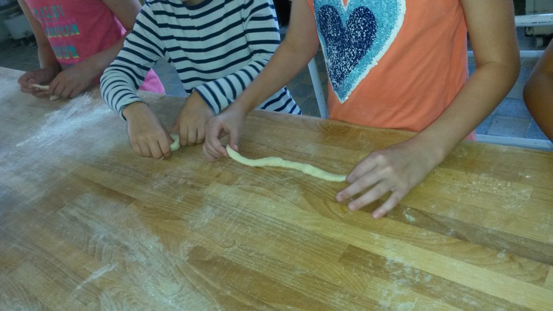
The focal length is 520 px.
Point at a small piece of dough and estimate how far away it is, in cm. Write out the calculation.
Location: (286, 165)
Opposite edges: (227, 152), (345, 178)
Size in the image = √((345 − 227)² + (178 − 152)²) = 121 px
Real size ≈ 17.0 cm
Distance from the camera = focal length × real size / size in the image = 520 × 17.0 / 121 = 73.1 cm
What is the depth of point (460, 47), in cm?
77.1
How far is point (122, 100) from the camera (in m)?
0.911
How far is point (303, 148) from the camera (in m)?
0.756
